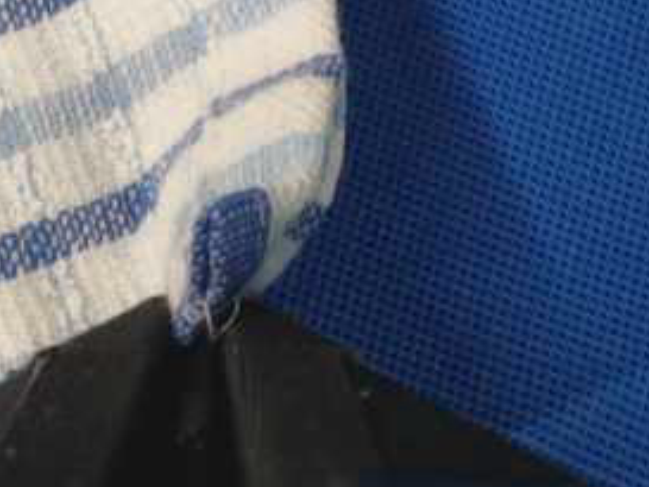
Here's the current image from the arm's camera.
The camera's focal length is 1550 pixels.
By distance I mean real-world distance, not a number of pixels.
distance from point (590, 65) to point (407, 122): 1 inch.
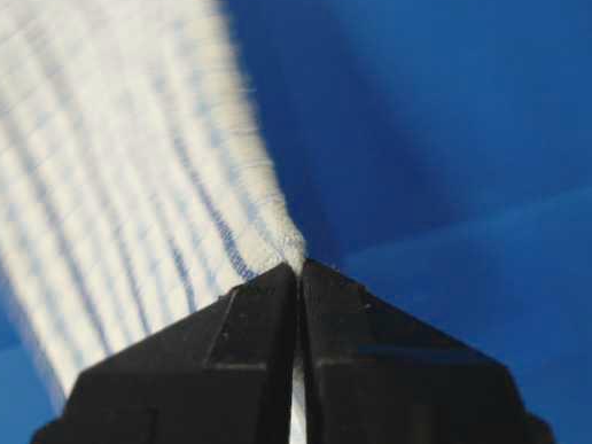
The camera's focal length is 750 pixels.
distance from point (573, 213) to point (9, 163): 8 inches.
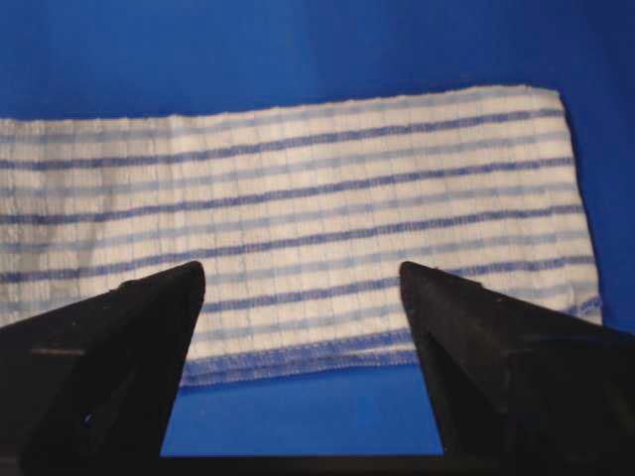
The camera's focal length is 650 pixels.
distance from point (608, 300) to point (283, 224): 7 inches.
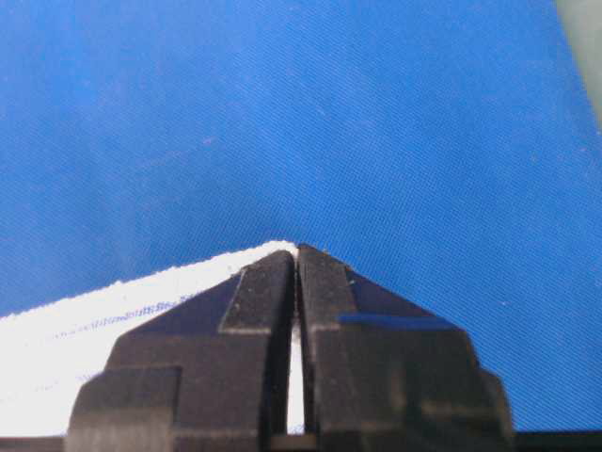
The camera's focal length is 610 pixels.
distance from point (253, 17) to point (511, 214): 5 inches.
